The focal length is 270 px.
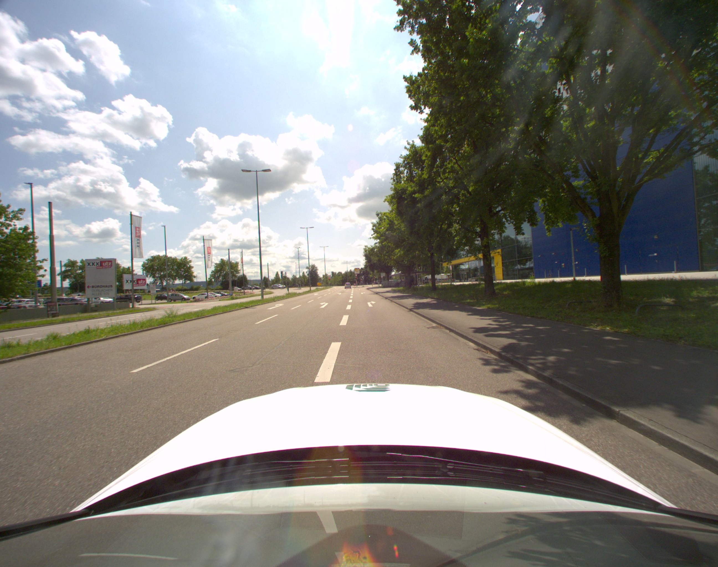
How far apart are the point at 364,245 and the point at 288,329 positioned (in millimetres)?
32119

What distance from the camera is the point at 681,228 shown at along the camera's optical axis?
20088mm

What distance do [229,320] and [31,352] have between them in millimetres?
6058

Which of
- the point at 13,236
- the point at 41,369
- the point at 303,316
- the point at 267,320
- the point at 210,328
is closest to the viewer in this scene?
the point at 41,369

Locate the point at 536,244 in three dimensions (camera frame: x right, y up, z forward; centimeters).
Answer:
(2276, 492, 3546)

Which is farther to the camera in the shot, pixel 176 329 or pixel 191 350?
pixel 176 329

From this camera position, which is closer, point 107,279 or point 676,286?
point 676,286

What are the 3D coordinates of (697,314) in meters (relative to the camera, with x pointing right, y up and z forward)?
(8.54, -0.81, 6.88)

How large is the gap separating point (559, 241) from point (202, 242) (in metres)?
53.9

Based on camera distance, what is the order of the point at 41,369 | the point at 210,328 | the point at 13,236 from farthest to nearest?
1. the point at 13,236
2. the point at 210,328
3. the point at 41,369

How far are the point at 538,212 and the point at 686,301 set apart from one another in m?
12.5

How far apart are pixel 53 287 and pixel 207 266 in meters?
25.4

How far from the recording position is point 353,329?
904cm

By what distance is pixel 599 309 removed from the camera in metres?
9.13

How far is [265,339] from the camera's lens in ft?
25.8

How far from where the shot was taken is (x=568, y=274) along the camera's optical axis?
100 ft

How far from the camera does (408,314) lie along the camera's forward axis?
13.2m

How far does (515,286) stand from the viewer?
19581mm

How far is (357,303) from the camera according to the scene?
2026cm

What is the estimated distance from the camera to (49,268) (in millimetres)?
22700

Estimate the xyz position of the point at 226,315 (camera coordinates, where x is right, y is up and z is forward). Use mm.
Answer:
(-7377, -1793, 14385)

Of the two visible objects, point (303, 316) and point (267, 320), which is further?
point (303, 316)

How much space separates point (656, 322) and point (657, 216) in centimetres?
2294
